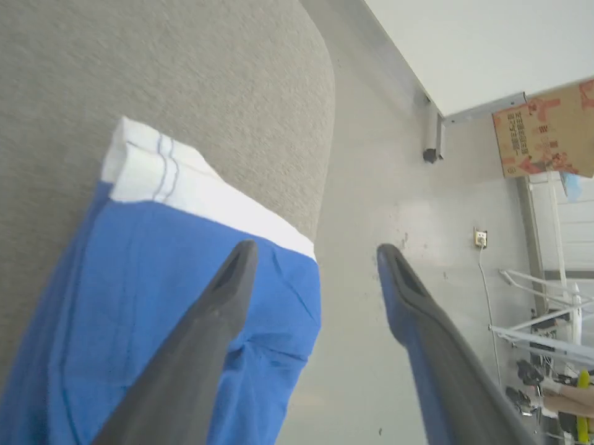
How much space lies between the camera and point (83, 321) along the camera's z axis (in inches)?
4.49

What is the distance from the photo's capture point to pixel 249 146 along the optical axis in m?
0.229

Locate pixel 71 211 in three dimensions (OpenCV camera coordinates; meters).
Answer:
(-0.104, -0.005, 0.142)

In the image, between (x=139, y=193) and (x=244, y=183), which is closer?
(x=139, y=193)

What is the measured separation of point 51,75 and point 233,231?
4.44 inches

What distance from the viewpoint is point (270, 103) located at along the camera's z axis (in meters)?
0.252

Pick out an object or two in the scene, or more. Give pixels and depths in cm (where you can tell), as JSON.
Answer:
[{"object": "pale floor", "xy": [380, 185]}, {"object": "white hem band", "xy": [205, 193]}, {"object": "garment", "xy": [124, 297], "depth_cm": 12.4}]

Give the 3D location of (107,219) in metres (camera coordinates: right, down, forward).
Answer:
(-0.070, -0.001, 0.114)

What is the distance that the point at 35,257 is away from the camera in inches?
5.14

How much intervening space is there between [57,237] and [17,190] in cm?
2.5

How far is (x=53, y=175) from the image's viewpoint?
0.138 m

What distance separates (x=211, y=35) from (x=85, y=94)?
0.342 ft

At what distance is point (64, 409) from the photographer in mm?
109

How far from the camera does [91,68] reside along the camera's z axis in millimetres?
155

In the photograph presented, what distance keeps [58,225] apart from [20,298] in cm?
3.3

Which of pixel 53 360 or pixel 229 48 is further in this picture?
pixel 229 48

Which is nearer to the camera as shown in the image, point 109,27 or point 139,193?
point 139,193

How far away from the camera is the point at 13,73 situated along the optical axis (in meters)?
0.130
